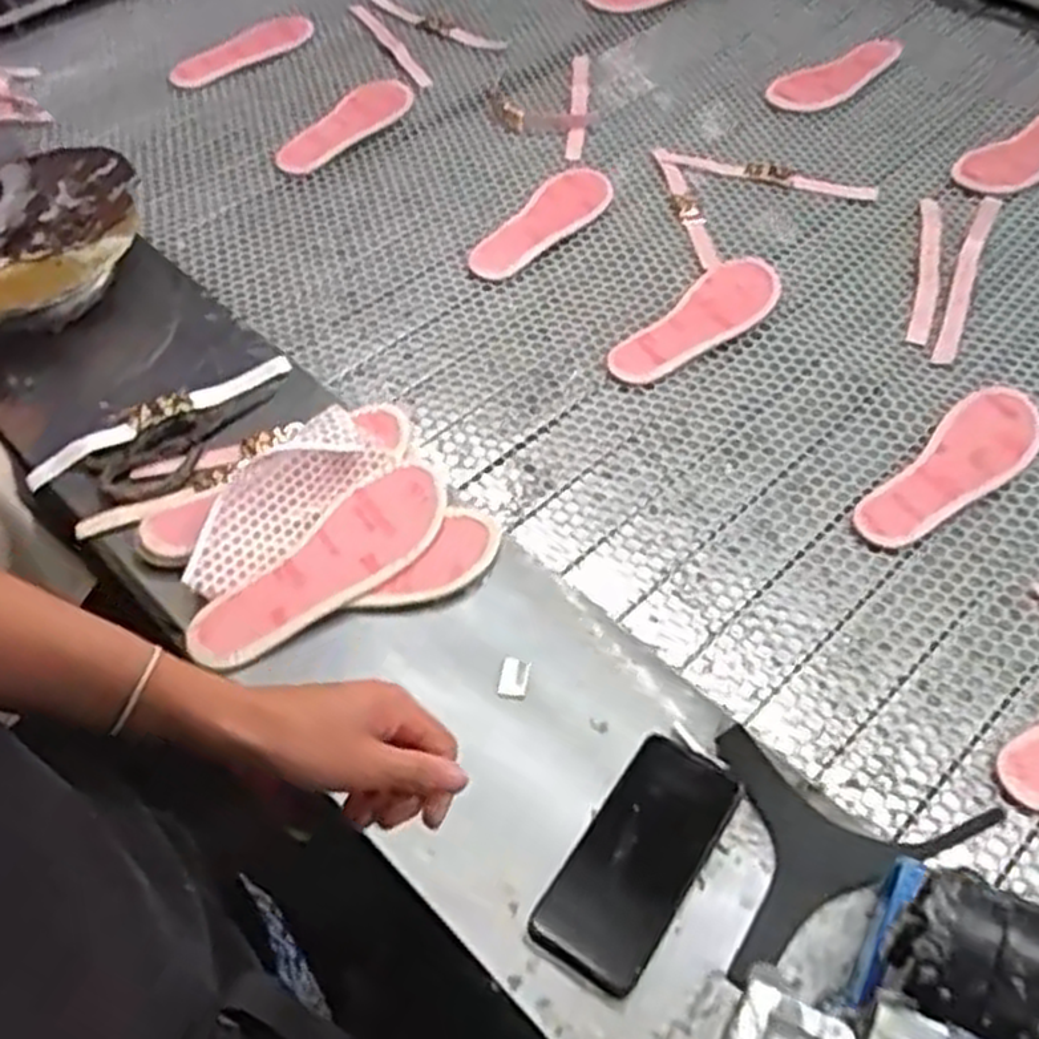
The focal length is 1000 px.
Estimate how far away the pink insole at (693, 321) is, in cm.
103.5
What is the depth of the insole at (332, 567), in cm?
81.1
